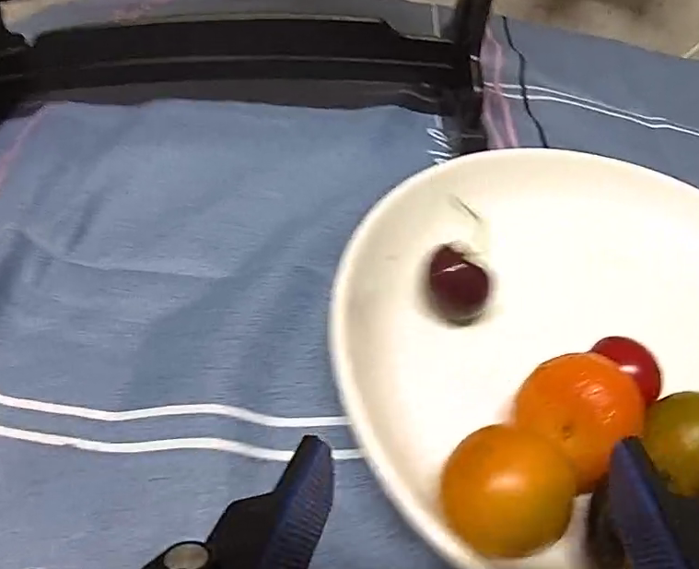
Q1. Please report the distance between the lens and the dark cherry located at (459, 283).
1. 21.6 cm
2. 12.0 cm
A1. 1

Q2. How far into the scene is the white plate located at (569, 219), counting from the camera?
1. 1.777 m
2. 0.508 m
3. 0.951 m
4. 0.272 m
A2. 4

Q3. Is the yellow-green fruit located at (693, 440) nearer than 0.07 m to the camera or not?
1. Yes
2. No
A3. 2

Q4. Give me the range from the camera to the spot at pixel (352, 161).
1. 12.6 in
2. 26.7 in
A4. 1

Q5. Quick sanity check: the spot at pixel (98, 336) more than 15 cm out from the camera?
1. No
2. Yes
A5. 2

